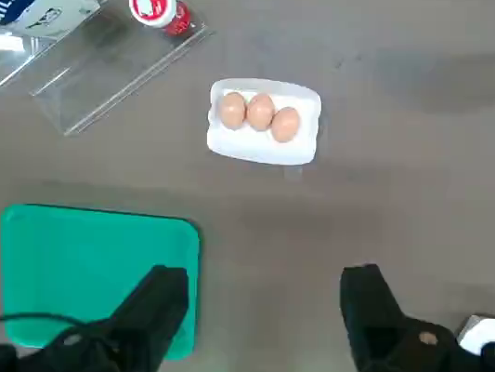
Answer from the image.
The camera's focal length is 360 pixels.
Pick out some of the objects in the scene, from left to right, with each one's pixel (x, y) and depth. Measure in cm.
green plastic tray: [82, 264], 62.4 cm
brown egg: [232, 107], 54.1 cm
white plastic object: [245, 143], 57.6 cm
brown egg: [260, 112], 54.5 cm
brown egg: [285, 125], 54.9 cm

